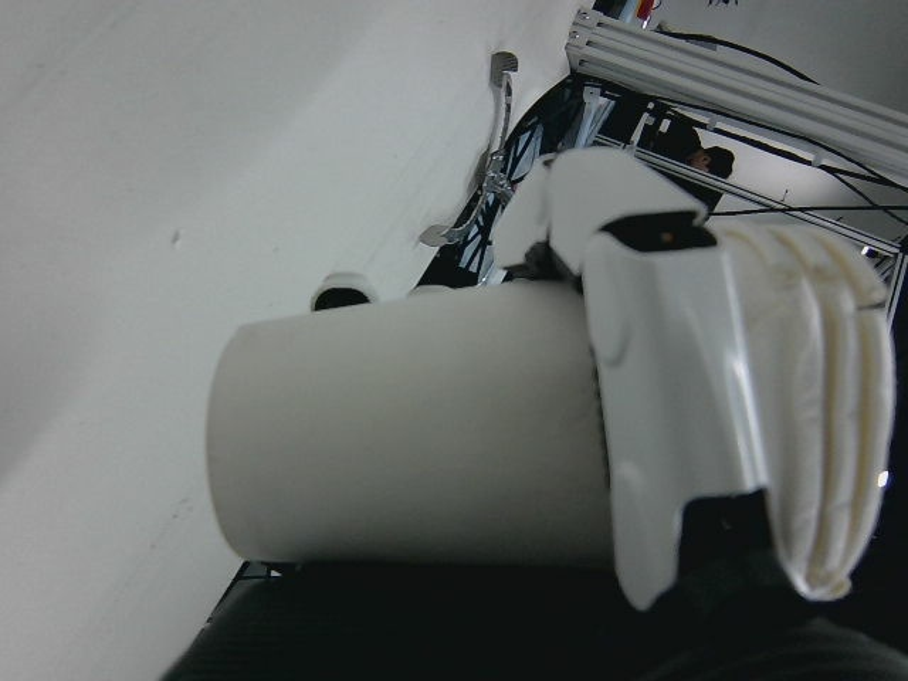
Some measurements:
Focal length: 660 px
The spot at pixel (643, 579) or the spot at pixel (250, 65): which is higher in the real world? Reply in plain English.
The spot at pixel (643, 579) is higher.

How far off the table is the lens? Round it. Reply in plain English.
It's 18 cm up.

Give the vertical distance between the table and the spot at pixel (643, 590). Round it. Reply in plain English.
Its height is 19 cm.

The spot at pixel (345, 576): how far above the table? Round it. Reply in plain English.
It's 15 cm up.

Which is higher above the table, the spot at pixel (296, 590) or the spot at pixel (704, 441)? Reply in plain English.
It's the spot at pixel (704, 441).

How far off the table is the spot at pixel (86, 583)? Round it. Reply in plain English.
It's 0 cm up.

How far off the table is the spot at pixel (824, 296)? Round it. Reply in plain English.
Its height is 20 cm.

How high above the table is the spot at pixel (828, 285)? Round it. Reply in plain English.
It's 20 cm up.

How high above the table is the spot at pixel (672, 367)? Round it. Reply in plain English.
It's 19 cm up.

